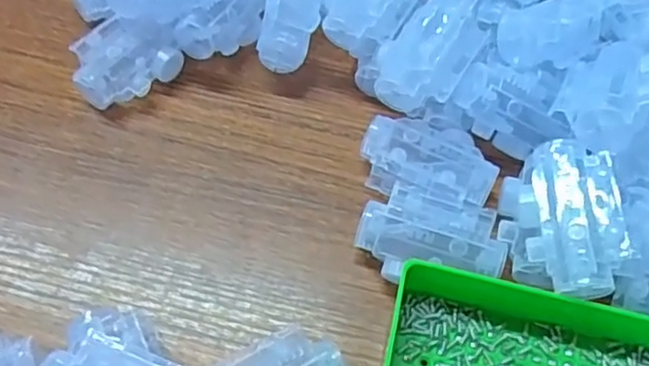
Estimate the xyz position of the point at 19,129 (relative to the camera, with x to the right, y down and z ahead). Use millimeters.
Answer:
(-171, -30, 355)

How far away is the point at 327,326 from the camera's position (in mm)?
298

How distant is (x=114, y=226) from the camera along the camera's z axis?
0.325 meters

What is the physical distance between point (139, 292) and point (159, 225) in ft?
0.121

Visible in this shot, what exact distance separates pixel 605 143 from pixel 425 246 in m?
0.092

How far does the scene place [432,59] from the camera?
30.6 cm

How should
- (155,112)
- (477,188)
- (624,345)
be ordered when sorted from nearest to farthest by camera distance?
(624,345) → (477,188) → (155,112)

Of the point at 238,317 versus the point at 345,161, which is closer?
the point at 238,317

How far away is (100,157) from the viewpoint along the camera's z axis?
34.6 centimetres

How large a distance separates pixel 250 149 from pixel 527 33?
0.156m

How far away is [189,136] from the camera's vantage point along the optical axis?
0.355 meters

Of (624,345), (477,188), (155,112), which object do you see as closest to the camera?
(624,345)

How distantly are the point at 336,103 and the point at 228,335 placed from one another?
14.8cm

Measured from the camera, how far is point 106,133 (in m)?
0.357

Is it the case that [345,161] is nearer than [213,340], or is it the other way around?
[213,340]

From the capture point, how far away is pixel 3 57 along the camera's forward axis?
383 millimetres

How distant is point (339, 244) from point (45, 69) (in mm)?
209

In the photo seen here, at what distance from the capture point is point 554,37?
1.001 ft

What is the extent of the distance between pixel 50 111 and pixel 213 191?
0.110m

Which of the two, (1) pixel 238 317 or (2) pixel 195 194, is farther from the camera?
(2) pixel 195 194

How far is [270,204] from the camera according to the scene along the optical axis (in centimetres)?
33.1

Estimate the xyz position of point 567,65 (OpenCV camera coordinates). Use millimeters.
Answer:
(122, -59, 318)

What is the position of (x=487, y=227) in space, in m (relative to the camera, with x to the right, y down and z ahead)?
(0.076, 0.021, 0.294)
